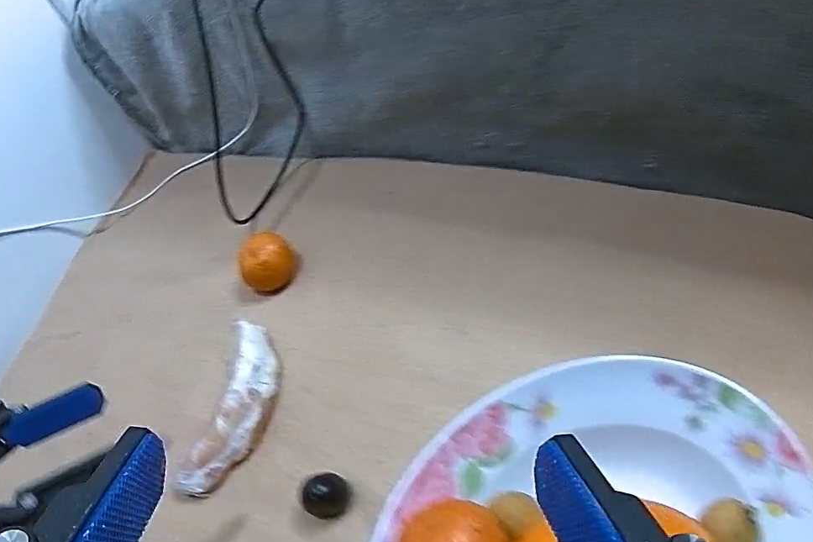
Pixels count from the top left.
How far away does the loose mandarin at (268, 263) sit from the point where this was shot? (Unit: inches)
The z-distance from the camera to the loose mandarin at (268, 263) is 12.4 inches.
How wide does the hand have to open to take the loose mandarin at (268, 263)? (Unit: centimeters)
A gripper closing on the loose mandarin at (268, 263) needs an opening of about 4.1 centimeters.
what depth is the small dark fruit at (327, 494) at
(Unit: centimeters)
Measured from the camera, the small dark fruit at (327, 494) is 22.0 centimeters away.
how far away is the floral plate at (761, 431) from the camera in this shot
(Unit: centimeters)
Measured from the camera, the floral plate at (761, 431) is 14.3 centimeters away.
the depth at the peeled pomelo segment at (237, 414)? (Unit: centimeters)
The z-distance from the camera to the peeled pomelo segment at (237, 414) is 26.2 centimeters.
